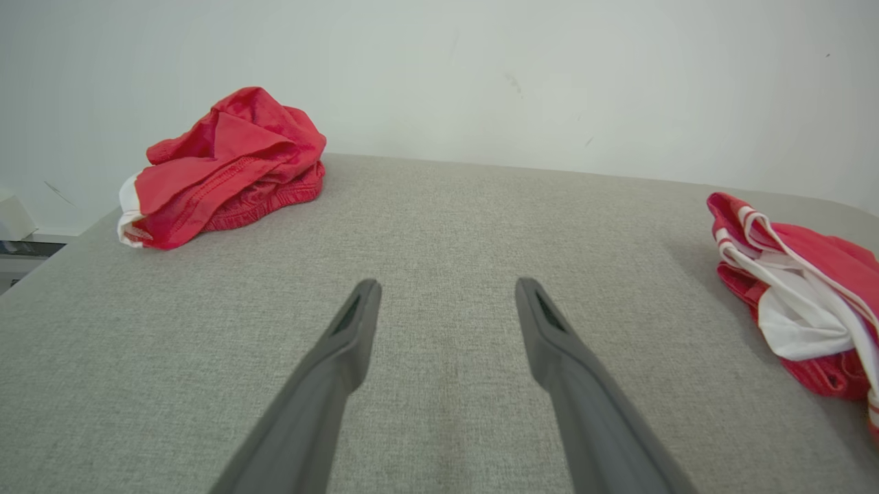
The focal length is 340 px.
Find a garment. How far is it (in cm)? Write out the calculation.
Position in the image: (239, 169)
Endpoints: (120, 202), (316, 129)
Size in pixels = √((316 − 120)² + (202 − 129)²) = 209 px
Real size ≈ 16.3 cm
Distance from the camera = focal length × real size / size in pixels = 340 × 16.3 / 209 = 26.5 cm
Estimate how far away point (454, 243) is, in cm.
26.9
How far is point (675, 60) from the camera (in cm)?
54.7
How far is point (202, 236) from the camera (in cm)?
26.7
